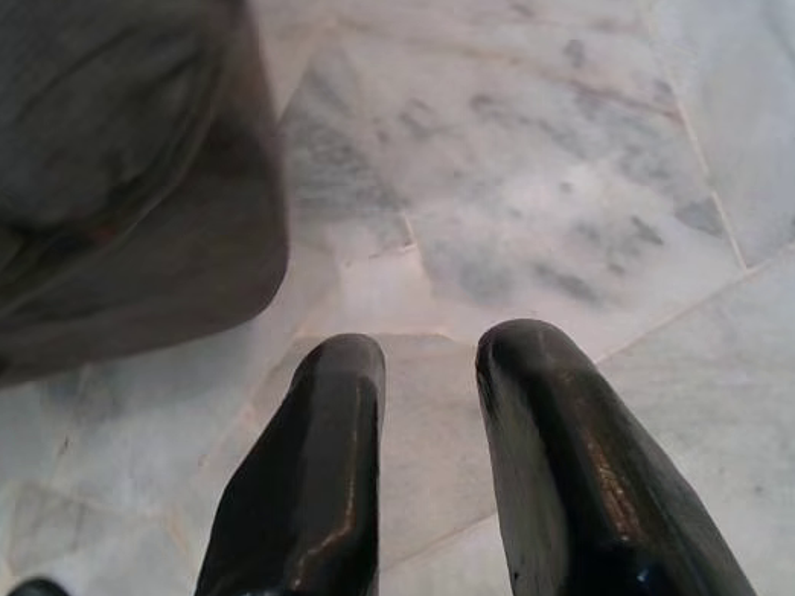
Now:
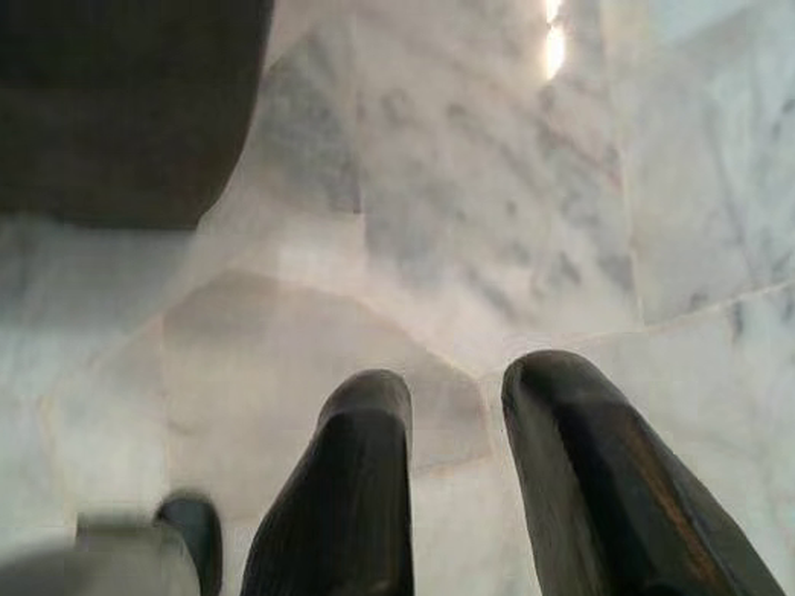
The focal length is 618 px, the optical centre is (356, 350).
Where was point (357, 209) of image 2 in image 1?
[407, 240]
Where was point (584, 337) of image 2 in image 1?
[679, 300]
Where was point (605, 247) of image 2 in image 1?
[681, 196]
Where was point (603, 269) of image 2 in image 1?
[685, 220]
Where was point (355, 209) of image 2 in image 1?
[405, 240]
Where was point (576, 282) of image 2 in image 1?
[658, 245]
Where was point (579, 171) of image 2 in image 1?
[631, 122]
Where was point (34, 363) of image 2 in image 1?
[149, 479]
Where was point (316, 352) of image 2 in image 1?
[405, 397]
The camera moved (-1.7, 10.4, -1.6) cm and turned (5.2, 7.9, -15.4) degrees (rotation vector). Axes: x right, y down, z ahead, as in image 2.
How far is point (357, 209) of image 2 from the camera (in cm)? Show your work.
Same point in image 1: (407, 240)
Lens distortion: small
With the camera's turn undone = (407, 240) rotated by (-5.2, -7.9, 15.4) degrees = (342, 303)
Parallax in y = 303 - 209 = 94 px
Pixels from centre = 303 - 350 = -47 px
Depth = (focal length * move down - pixels from centre * move ahead) / parallax = (618 * 10.4 - (-47) * (-1.6)) / 94 = (6427.2 - 75.2) / 94 = 6352 / 94 = 67.6 cm
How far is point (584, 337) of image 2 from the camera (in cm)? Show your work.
Same point in image 1: (679, 300)
Lens distortion: small
With the camera's turn undone = (679, 300) rotated by (-5.2, -7.9, 15.4) degrees = (573, 428)
Parallax in y = 428 - 337 = 91 px
Pixels from centre = 428 - 350 = 78 px
Depth = (focal length * move down - pixels from centre * move ahead) / parallax = (618 * 10.4 - 78 * (-1.6)) / 91 = (6427.2 - (-124.8)) / 91 = 6552 / 91 = 72.0 cm
